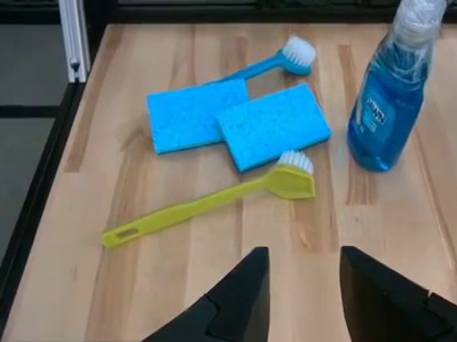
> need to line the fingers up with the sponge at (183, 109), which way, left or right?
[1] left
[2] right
1
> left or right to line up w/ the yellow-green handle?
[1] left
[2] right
1
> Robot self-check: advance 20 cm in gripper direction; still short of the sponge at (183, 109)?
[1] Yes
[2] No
1
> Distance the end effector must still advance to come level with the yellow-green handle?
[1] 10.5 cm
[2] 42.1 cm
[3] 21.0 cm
3
